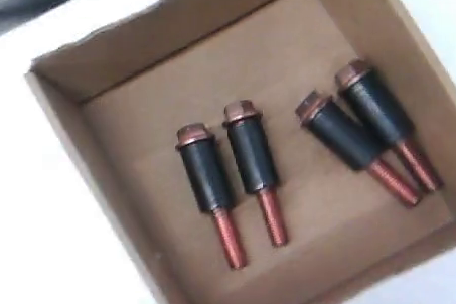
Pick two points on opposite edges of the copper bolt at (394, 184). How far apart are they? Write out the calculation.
Real size ≈ 2.9 cm
Edges: (372, 162), (415, 205)
Apparent size = √((415 - 372)² + (205 - 162)²) = 61 px
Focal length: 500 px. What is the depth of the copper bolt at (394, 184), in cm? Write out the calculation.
Depth = focal length × real size / apparent size = 500 × 2.9 / 61 = 23.8 cm
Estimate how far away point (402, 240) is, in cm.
24.1
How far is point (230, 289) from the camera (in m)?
0.24
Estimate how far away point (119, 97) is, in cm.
24.5
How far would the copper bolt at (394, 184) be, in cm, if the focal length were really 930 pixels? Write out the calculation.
Depth = focal length × real size / apparent size = 930 × 2.9 / 61 = 44.2 cm
